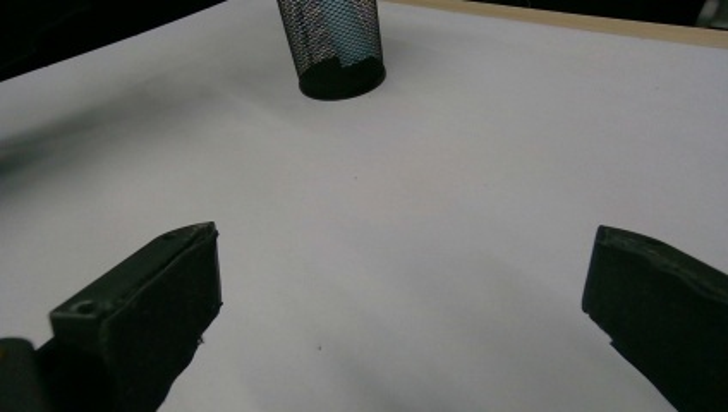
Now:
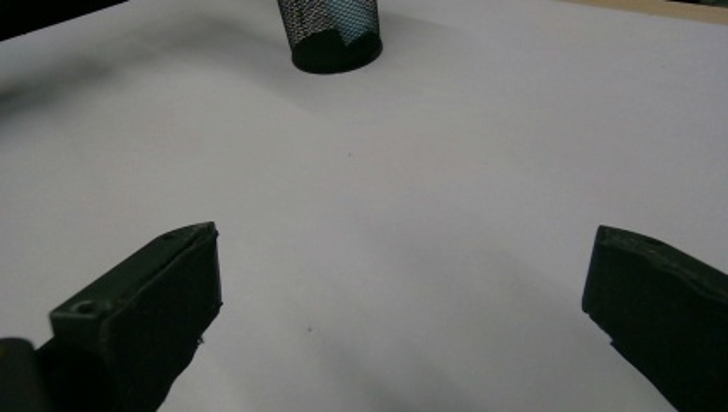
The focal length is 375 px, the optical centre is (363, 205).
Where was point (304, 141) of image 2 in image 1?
[312, 161]
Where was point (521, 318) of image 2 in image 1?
[521, 324]
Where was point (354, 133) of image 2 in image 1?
[359, 152]
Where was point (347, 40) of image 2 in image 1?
[352, 67]
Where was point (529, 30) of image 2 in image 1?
[526, 53]
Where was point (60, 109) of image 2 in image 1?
[83, 136]
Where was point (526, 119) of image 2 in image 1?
[523, 136]
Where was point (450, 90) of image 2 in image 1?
[451, 110]
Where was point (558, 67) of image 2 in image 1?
[554, 87]
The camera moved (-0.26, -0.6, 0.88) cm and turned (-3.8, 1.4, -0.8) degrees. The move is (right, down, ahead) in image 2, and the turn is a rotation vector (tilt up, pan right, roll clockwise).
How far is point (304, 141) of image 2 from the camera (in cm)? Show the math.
Same point in image 1: (312, 161)
Lens distortion: small
Corrected for the turn = (312, 161) rotated by (3.8, -1.4, 0.8) degrees = (303, 135)
Parallax in y = 135 - 141 = -6 px, too small to triangulate
Depth ≈ 25.4 cm
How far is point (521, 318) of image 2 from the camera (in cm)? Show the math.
Same point in image 1: (521, 324)
Lens distortion: small
Corrected for the turn = (521, 324) rotated by (3.8, -1.4, 0.8) degrees = (506, 298)
Parallax in y = 298 - 318 = -20 px
Pixels from centre = 298 - 205 = 93 px
Depth = (focal length · move down - pixels from centre · move ahead) / parallax = (375 · (-0.6) - 93 · 0.88) / (-20) = (-225 - 81.84) / (-20) = -306.84 / (-20) = 15.3 cm
